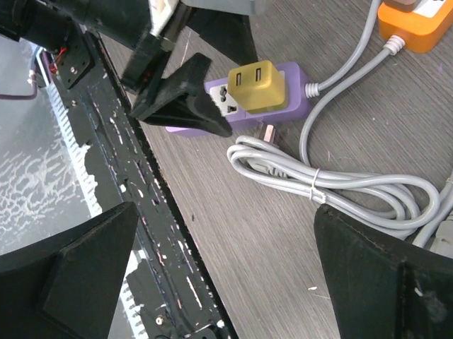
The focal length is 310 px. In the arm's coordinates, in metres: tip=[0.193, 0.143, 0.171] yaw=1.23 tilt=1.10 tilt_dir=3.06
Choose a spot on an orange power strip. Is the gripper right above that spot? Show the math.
Orange power strip: pixel (421, 25)
Going straight down, the gripper lands at: (302, 217)
Error right in the image ≈ 0.108 m
Error up in the image ≈ 0.144 m
Image right, in the arm's axes = (cos(yaw), sin(yaw)) = (cos(1.23), sin(1.23)) = (0.334, 0.942)
Image up, in the arm's axes = (-sin(yaw), cos(yaw)) = (-0.942, 0.334)
Move = error right × image right + error up × image up = 0.108 × (0.334, 0.942) + 0.144 × (-0.942, 0.334) = (-0.100, 0.150) m
Target = tip + move = (0.193, 0.143) + (-0.100, 0.150) = (0.093, 0.293) m
Distance to move = √((-0.100)² + 0.150²) = 0.180 m
Lined up (within 0.02 m)? 0.180 ≥ 0.02, so no
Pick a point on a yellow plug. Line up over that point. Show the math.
Yellow plug: pixel (256, 81)
Going straight down, the gripper lands at: (302, 217)
Error right in the image ≈ -0.014 m
Error up in the image ≈ 0.108 m
Image right, in the arm's axes = (cos(yaw), sin(yaw)) = (cos(1.23), sin(1.23)) = (0.334, 0.942)
Image up, in the arm's axes = (-sin(yaw), cos(yaw)) = (-0.942, 0.334)
Move = error right × image right + error up × image up = -0.014 × (0.334, 0.942) + 0.108 × (-0.942, 0.334) = (-0.106, 0.023) m
Target = tip + move = (0.193, 0.143) + (-0.106, 0.023) = (0.087, 0.166) m
Distance to move = √((-0.106)² + 0.023²) = 0.108 m
Already lined up (within 0.02 m)? 0.108 ≥ 0.02, so no
